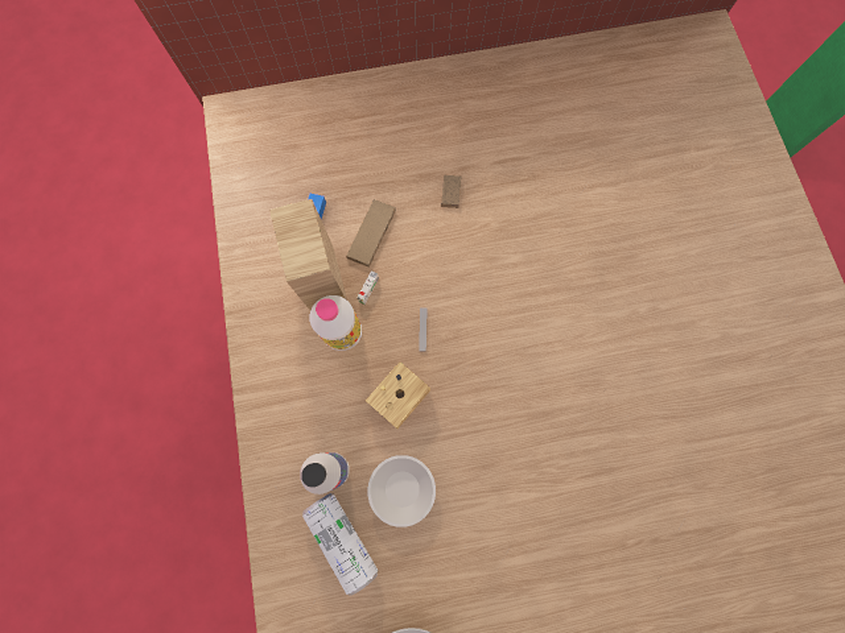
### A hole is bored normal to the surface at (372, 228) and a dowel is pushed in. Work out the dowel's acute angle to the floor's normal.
0°.

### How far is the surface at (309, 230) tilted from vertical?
90°.

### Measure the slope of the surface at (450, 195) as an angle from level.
0°.

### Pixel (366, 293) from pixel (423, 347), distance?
5.1 inches.

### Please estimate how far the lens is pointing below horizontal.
75°.

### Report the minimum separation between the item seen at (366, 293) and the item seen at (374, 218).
0.6 inches.

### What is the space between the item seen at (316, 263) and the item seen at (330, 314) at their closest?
0.4 inches.

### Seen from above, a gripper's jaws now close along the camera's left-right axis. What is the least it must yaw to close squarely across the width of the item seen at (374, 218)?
23°.

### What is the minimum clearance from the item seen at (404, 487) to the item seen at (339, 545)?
1.5 inches.

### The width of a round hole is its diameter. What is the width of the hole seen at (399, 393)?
0.6 inches.

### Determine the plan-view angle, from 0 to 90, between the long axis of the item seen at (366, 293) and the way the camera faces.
26°.

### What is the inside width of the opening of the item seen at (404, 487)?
3.7 inches.

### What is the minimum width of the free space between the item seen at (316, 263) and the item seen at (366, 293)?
0.7 inches.

